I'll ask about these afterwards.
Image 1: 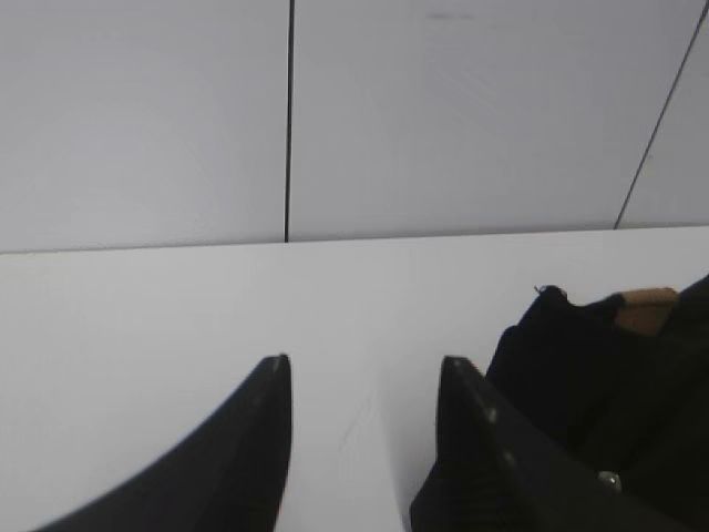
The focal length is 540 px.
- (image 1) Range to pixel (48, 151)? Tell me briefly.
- Approximately 48.9 centimetres.
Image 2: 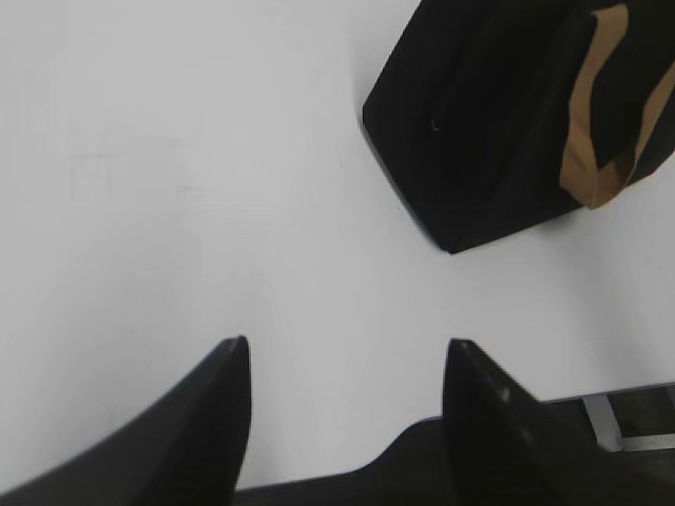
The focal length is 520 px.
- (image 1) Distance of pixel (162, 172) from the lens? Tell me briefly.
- Estimated at 52.2 centimetres.
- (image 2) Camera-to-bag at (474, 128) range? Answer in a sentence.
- The camera is 33.7 centimetres from the bag at (474, 128).
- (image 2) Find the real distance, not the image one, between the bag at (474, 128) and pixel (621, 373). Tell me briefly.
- Roughly 21.1 centimetres.
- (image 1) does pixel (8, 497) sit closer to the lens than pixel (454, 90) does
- Yes
